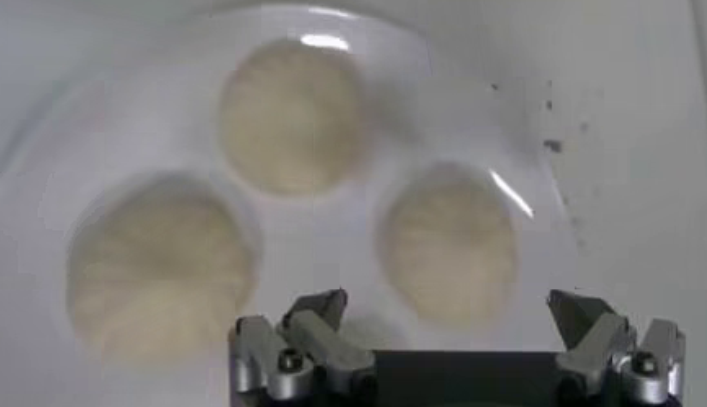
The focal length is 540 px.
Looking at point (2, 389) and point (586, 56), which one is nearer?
point (2, 389)

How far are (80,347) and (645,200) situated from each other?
35.0 centimetres

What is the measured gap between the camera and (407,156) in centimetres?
31.8

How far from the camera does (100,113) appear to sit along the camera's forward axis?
0.927 ft

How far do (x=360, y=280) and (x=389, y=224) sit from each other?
3.6 cm

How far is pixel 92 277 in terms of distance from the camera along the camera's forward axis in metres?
0.285

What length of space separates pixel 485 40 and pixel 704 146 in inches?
7.36

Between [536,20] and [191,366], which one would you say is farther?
[536,20]

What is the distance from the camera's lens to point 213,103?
297 millimetres

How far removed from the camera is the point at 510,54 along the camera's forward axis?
0.339 m

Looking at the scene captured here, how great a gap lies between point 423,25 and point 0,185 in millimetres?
238

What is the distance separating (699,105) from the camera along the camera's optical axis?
1.197 ft

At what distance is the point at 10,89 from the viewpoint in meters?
0.289

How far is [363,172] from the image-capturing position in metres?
0.314

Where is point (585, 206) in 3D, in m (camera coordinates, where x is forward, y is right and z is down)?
(0.341, 0.155, 0.002)

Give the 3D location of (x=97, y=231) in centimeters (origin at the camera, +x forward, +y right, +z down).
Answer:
(28.6, -12.6, 1.3)

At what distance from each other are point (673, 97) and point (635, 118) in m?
0.039

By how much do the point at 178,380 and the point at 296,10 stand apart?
205 mm

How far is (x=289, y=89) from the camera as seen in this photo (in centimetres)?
30.4

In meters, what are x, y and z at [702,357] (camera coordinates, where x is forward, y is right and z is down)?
(0.351, 0.246, 0.109)

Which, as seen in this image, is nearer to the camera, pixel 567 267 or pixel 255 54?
pixel 255 54
